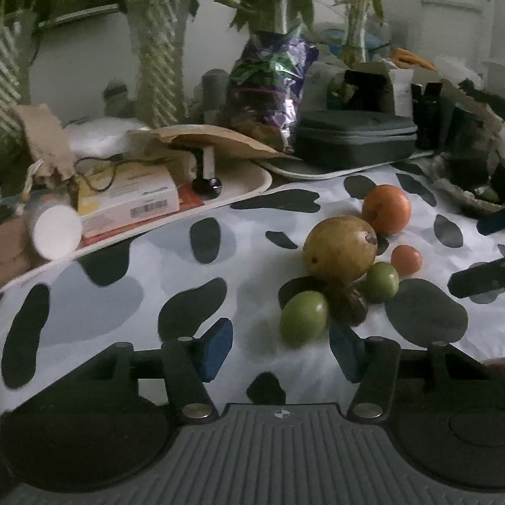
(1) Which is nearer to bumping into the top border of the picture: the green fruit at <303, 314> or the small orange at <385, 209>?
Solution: the small orange
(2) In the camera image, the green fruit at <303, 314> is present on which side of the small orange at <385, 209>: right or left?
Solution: left
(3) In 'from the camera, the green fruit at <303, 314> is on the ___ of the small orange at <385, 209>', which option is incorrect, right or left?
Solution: right
